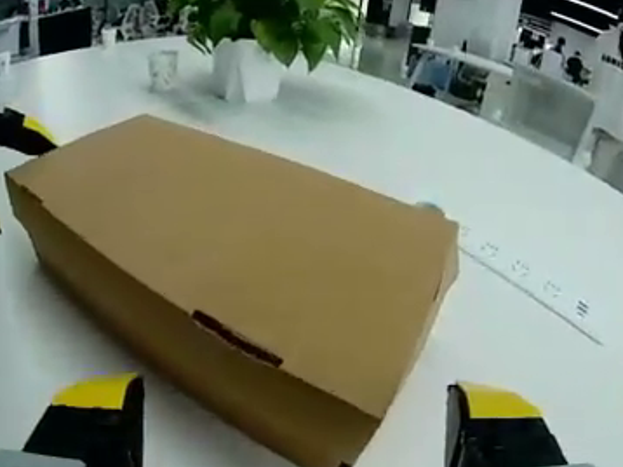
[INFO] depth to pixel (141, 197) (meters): 0.186
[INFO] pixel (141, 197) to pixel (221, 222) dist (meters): 0.057
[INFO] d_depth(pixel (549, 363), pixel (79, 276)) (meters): 0.048
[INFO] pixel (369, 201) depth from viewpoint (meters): 0.190
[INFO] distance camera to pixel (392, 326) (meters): 0.142
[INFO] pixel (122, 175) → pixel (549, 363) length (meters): 0.353
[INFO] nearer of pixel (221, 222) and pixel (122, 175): pixel (221, 222)
